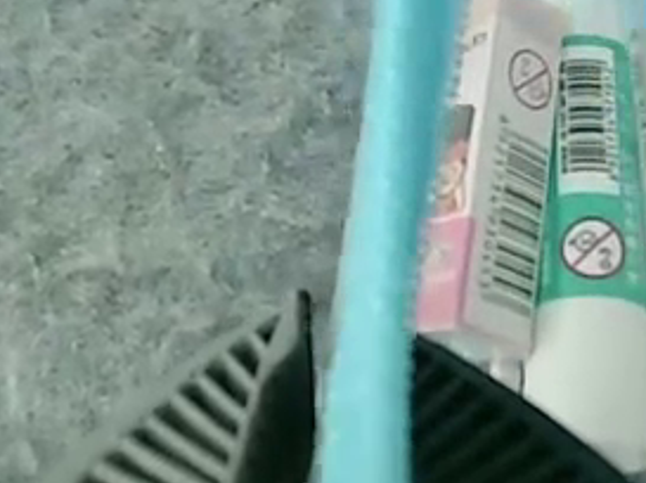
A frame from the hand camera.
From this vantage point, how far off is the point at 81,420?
approximately 18.1 cm
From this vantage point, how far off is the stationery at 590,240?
approximately 15.6 cm
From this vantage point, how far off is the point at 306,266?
approximately 18.1 cm
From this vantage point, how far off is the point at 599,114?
approximately 16.3 cm
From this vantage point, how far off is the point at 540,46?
approximately 16.6 cm
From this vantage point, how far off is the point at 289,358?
approximately 11.9 cm
